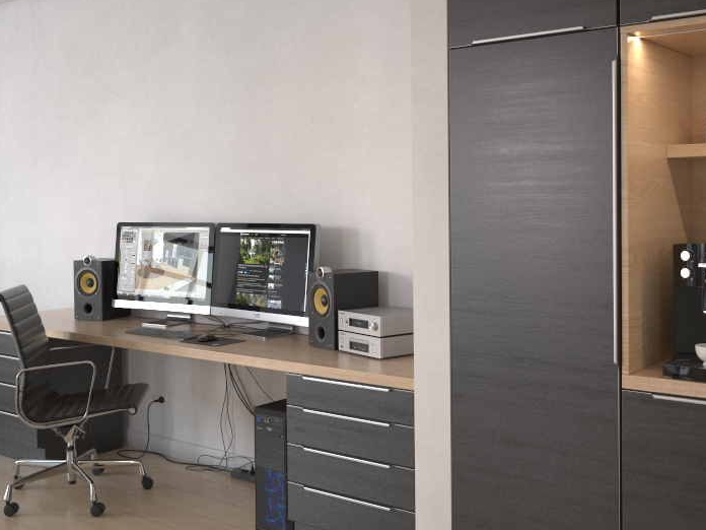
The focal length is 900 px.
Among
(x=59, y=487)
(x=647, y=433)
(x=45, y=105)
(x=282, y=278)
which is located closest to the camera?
(x=647, y=433)

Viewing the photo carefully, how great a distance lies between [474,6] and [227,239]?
196cm

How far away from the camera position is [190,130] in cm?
475

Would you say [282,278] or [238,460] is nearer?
[282,278]

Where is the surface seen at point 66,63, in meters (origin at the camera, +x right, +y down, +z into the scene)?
(-1.74, -1.22, 5.41)

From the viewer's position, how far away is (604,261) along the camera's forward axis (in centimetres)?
275

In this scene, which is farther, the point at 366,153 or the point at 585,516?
the point at 366,153

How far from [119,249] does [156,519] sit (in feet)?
5.11

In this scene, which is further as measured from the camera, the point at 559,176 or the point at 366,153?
the point at 366,153

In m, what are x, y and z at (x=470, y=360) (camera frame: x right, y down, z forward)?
(0.40, 0.32, 3.07)

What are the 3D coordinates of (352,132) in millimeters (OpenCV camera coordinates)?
(-2, -604, 4077)

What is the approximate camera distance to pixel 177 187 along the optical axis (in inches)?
191

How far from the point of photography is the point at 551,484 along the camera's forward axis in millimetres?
2913

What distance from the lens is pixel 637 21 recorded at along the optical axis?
2.63m

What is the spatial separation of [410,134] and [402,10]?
1.78 ft

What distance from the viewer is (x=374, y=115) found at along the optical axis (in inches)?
157

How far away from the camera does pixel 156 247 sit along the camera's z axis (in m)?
4.75

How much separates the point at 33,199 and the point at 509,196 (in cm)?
375

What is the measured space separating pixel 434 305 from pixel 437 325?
0.07 m

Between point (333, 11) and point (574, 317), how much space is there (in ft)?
6.59

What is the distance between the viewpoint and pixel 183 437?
493 centimetres

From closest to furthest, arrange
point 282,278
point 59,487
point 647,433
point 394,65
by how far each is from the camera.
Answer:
point 647,433
point 394,65
point 282,278
point 59,487

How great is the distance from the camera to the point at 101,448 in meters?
5.06
